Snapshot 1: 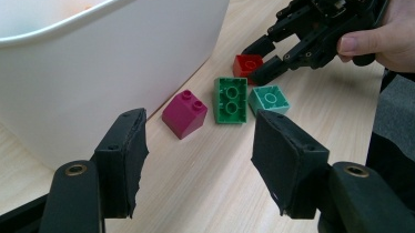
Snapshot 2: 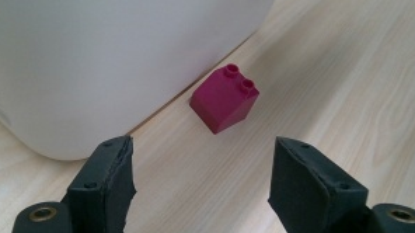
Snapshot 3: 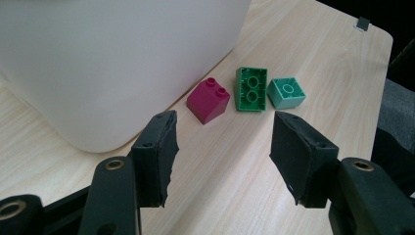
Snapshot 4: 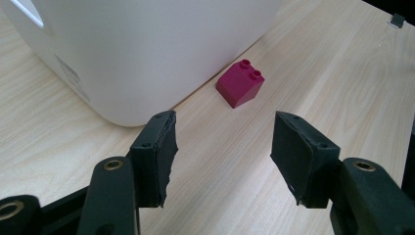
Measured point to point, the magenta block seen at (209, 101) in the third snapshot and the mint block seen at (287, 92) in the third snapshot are 3.7 inches apart.
